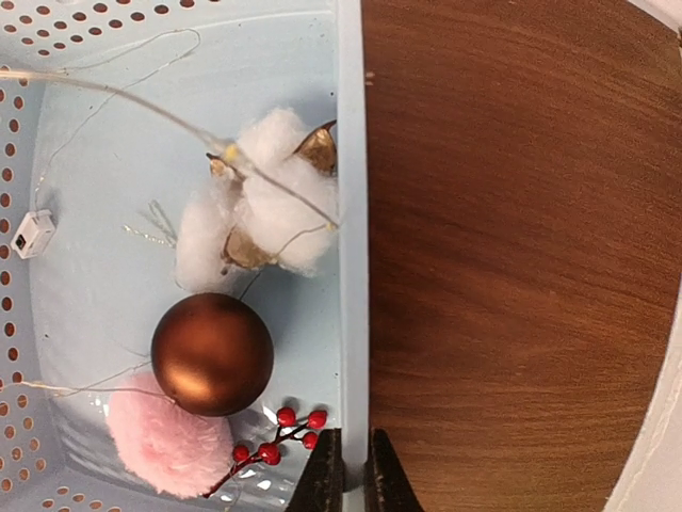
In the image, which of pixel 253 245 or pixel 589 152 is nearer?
pixel 253 245

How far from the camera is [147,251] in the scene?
0.513 feet

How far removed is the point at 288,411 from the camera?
0.153m

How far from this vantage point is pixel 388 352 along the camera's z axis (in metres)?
0.161

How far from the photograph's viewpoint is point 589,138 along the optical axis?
159 millimetres

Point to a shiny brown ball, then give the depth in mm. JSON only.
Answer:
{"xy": [210, 354], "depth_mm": 115}

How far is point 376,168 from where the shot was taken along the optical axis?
0.160 meters

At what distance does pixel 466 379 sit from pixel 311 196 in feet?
0.372

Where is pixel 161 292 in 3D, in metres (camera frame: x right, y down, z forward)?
(-0.088, 0.019, 0.157)

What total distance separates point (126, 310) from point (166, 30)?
0.148 metres

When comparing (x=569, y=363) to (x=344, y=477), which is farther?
(x=569, y=363)

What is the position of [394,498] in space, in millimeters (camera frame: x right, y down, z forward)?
(10, 49, 60)

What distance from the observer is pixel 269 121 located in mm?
131

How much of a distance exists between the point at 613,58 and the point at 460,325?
191mm

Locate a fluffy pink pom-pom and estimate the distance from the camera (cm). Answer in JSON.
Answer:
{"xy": [161, 448], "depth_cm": 11.7}

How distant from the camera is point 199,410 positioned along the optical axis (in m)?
0.118

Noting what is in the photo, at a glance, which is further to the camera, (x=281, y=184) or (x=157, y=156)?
(x=157, y=156)

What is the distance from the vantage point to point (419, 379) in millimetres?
161

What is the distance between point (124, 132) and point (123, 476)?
0.642 ft
